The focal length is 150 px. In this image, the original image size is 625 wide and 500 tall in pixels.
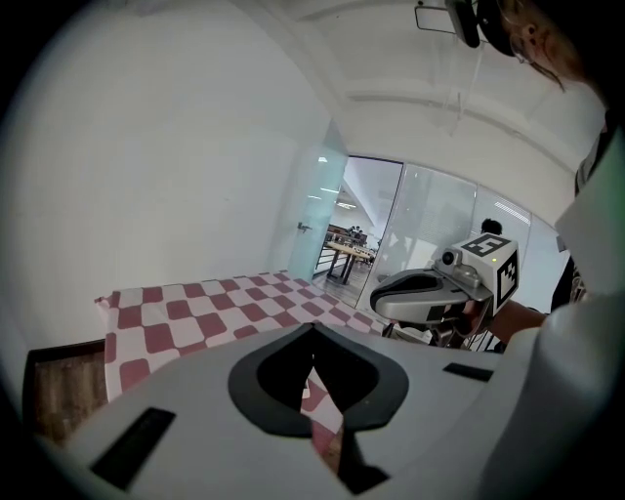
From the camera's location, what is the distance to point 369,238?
2.808 metres

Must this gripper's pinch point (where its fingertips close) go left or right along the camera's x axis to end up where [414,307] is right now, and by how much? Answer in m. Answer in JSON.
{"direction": "right", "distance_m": 0.094}

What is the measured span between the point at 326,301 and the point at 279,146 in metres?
1.322

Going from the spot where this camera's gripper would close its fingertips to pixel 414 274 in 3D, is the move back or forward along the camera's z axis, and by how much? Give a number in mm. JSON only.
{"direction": "forward", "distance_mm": 64}

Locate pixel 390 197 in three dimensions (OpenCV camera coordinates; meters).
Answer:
(1.237, -0.855, 2.121)

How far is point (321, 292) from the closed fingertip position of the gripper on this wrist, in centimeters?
63.6

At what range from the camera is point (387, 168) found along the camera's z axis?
6.762ft

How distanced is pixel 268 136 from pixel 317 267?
2.834 m

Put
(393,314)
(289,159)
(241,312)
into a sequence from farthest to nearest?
1. (289,159)
2. (241,312)
3. (393,314)

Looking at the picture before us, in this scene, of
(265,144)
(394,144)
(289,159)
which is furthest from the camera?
(394,144)

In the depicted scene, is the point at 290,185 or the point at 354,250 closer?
the point at 290,185

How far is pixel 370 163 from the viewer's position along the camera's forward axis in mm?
2164

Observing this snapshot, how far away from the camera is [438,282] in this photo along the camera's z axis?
144 mm

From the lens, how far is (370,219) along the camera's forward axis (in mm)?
2382

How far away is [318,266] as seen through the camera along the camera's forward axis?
3.471 metres

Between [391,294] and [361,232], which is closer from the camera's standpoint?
[391,294]

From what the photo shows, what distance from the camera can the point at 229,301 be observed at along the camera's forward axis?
0.438 metres

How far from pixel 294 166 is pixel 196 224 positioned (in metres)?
1.065

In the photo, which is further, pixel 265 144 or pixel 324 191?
pixel 324 191

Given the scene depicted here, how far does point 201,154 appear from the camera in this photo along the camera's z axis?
2.265ft

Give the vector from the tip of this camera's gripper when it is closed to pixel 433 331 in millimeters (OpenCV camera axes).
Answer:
(169, 65, 55)

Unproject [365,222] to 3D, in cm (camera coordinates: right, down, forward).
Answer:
(103.5, -56.7, 275.2)

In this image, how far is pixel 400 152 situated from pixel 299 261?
2.225 m

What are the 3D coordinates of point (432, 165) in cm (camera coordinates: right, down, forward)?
(171.5, -123.3, 159.4)

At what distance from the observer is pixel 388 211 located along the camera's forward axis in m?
2.178

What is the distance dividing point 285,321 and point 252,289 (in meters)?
0.208

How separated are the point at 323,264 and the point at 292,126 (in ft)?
9.402
